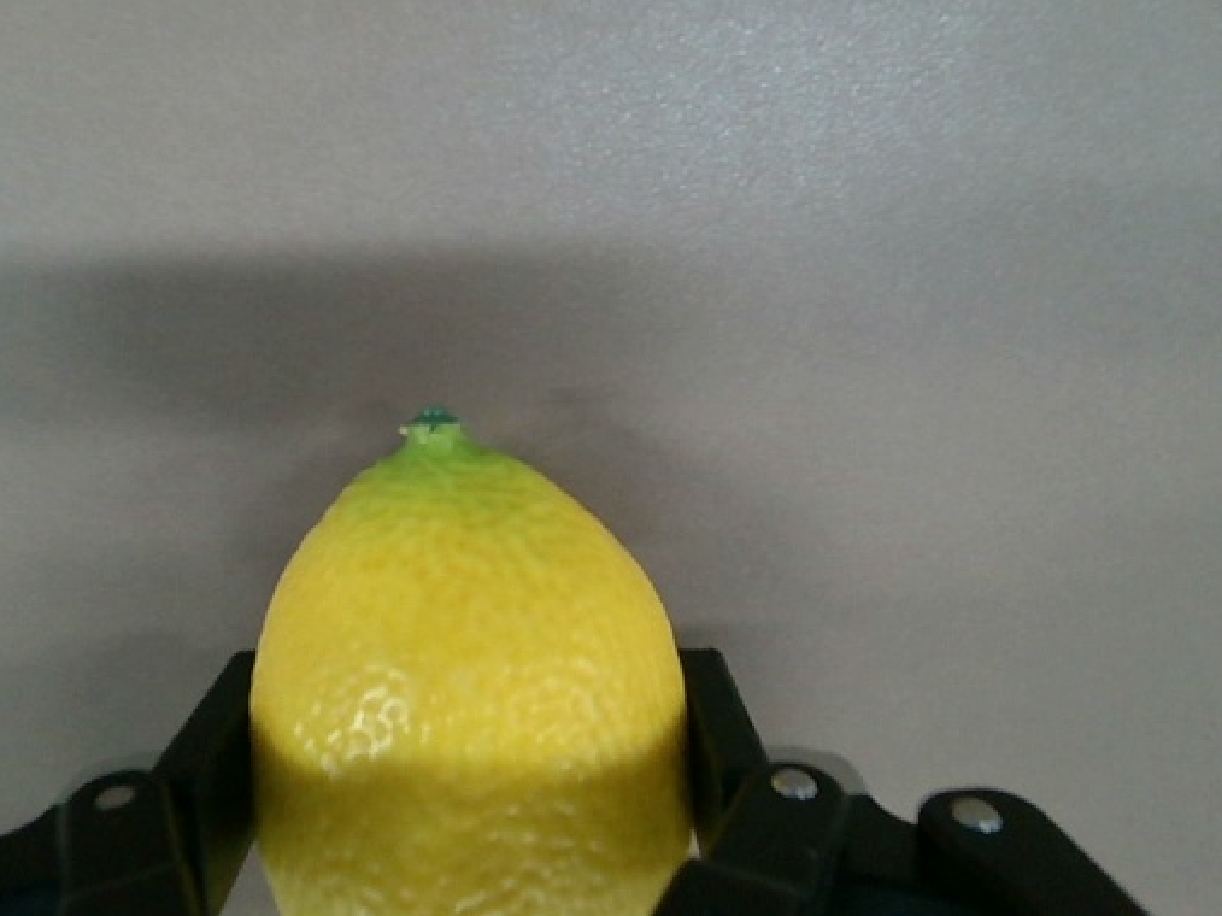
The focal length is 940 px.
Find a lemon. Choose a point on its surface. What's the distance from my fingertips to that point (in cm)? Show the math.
Where the fingertips would meet: at (479, 683), depth ≈ 16.4 cm
Lemon: at (468, 690), depth ≈ 11.0 cm
Ahead = object depth - fingertip depth = 11.0 - 16.4 = -5.4 cm
Right of the fingertips ≈ 0.2 cm
Down from the fingertips ≈ -1.9 cm
Straight-line distance = √(ahead² + right² + down²) = √((-5.4)² + 0.2² + (-1.9)²) = 5.7 cm
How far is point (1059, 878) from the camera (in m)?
0.093
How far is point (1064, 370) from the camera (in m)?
0.155
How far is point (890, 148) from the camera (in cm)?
14.7
